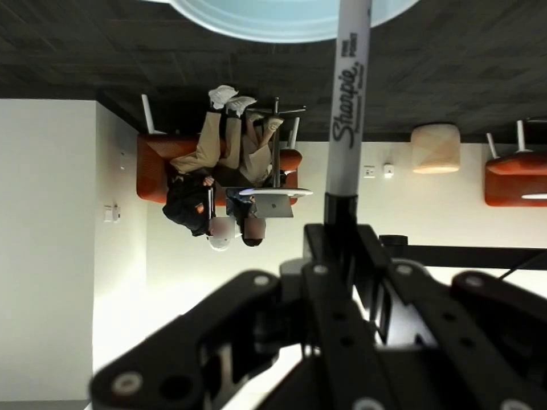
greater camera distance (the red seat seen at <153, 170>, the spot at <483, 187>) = spot at <483, 187>
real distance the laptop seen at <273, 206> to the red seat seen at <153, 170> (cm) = 109
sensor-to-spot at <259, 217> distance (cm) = 403
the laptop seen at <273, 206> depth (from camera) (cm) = 378
